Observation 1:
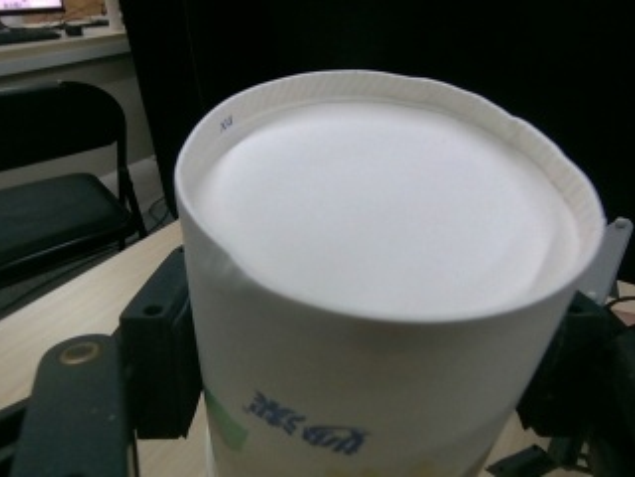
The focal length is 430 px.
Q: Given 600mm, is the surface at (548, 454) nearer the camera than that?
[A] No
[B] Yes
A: B
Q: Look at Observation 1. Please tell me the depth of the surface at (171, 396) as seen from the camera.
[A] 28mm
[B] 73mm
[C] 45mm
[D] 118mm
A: B
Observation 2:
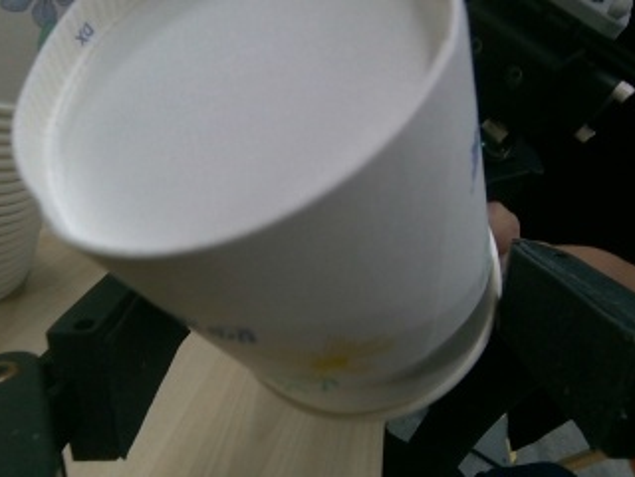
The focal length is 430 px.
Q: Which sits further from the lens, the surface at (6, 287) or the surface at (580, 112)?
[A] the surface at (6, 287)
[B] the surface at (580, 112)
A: A
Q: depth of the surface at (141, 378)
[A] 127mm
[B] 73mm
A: B
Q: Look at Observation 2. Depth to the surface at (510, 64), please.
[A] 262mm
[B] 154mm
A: B
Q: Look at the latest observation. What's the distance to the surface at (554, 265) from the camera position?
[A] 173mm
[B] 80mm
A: B
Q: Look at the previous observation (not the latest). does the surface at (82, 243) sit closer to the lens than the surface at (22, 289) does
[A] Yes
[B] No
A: A
